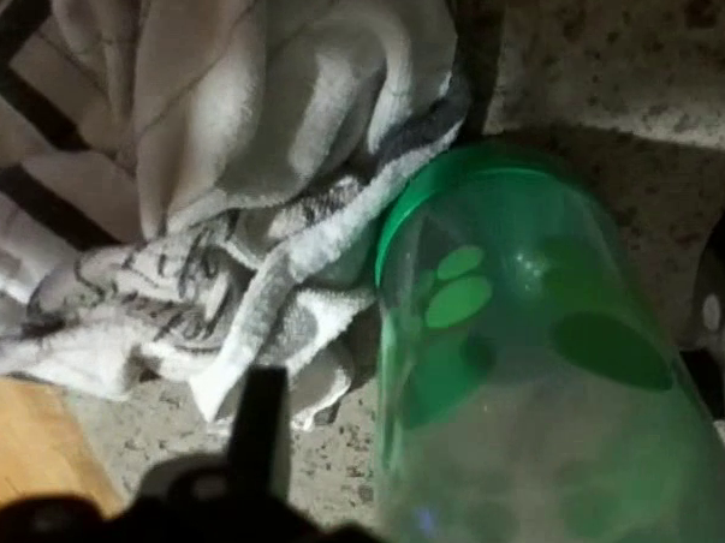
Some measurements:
The surface at (534,186) appears at a camera distance of 0.277 metres.
The surface at (526,231) appears at a camera distance of 0.248 metres.
The surface at (197,310) appears at a camera distance of 0.278 metres.
The surface at (225,202) appears at a camera distance of 0.267 metres.
The surface at (91,47) appears at a camera distance of 0.293 metres.
